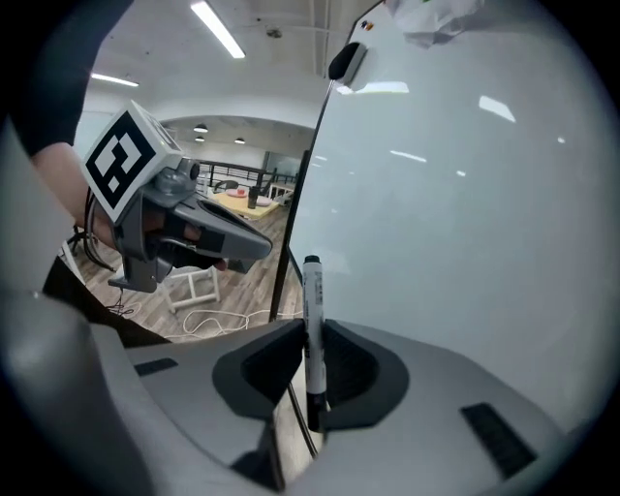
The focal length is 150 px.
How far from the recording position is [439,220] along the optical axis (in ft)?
0.34

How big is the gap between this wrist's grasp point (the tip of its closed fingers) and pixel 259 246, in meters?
0.10

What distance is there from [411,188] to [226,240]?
0.656ft

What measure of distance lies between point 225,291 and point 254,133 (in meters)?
3.86

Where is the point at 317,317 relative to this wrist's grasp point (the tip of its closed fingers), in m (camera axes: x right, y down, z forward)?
(0.011, 0.003, 0.005)

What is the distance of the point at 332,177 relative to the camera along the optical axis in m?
0.27

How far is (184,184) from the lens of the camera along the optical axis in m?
0.13

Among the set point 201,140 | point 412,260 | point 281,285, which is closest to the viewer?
point 412,260

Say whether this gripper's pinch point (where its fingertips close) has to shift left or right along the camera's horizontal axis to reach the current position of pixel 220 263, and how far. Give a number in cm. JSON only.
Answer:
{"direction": "left", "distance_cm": 10.7}

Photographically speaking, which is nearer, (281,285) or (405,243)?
(405,243)

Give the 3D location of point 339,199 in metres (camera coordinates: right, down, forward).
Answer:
(0.047, -0.087, 0.248)

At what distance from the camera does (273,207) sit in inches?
54.25

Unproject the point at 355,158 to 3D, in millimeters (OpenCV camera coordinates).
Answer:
(69, -146, 211)

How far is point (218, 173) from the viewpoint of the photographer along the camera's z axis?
296.1 centimetres

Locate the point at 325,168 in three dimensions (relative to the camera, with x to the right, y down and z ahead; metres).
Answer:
(0.027, -0.179, 0.302)

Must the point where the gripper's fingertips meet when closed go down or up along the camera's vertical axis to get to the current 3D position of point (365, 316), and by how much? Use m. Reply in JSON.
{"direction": "down", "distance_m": 0.036}

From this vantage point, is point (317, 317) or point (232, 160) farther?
point (232, 160)

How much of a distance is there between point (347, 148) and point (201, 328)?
1.27m

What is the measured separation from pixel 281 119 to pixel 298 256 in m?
3.20

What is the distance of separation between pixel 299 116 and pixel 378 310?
11.051 ft

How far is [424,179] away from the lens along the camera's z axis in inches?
4.51

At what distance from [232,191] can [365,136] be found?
1537 mm

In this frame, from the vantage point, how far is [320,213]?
1.018ft

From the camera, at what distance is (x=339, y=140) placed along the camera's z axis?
251 millimetres

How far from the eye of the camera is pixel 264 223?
9.254 ft

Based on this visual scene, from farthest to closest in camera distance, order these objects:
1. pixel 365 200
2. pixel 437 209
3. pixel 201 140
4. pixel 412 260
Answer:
pixel 201 140 > pixel 365 200 > pixel 412 260 > pixel 437 209
